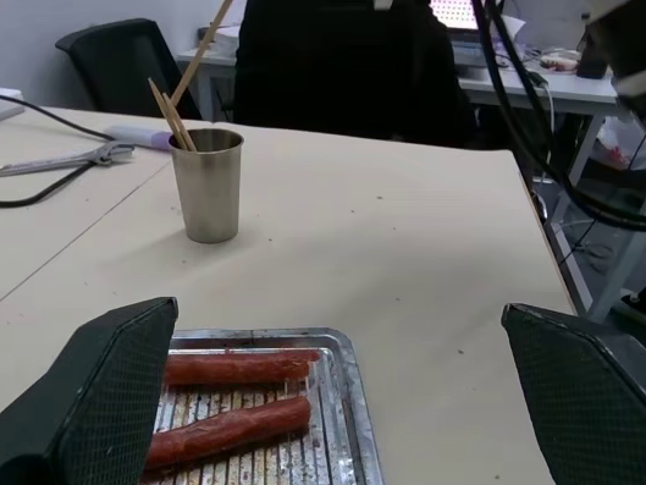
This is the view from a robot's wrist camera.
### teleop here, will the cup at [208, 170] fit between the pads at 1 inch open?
No

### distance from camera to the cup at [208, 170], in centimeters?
38.6 centimeters, roughly.

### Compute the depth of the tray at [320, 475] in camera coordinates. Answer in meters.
It's roughly 0.229 meters from the lens.

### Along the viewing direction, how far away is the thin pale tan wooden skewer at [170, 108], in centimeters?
The thin pale tan wooden skewer at [170, 108] sits about 38.8 centimeters away.

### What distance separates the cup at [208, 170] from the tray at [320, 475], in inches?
About 10.1 inches.

